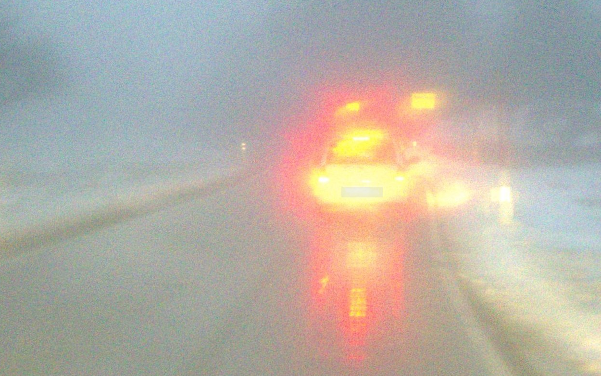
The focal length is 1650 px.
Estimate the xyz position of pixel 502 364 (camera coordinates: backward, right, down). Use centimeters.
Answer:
(-1122, 137, 118)

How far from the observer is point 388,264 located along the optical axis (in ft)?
87.2

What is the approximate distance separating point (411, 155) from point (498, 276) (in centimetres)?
943

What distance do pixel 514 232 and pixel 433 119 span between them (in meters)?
43.9

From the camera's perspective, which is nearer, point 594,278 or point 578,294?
point 578,294

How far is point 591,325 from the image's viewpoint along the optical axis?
42.2 ft

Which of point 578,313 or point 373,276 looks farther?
point 373,276

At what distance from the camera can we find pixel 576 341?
41.4 feet

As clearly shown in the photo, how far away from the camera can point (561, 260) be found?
661 inches

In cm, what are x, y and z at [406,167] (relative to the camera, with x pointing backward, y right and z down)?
(-2653, 169, -33)

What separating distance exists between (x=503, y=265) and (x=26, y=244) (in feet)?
21.5

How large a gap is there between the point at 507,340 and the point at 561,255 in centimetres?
516

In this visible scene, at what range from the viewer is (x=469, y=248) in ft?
69.2

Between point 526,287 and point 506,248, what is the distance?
331cm

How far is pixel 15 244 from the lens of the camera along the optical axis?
2103 centimetres

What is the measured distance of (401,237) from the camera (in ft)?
87.0

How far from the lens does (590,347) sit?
1215cm

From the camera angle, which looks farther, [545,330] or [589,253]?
[589,253]

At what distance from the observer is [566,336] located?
12943mm

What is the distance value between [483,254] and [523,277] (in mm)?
3251

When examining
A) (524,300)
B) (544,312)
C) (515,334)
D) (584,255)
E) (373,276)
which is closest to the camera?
(515,334)

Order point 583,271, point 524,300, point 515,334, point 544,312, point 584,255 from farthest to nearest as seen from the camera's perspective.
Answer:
point 584,255
point 583,271
point 524,300
point 544,312
point 515,334

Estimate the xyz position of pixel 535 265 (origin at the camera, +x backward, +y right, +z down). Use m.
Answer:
(-16.55, 2.35, 0.77)
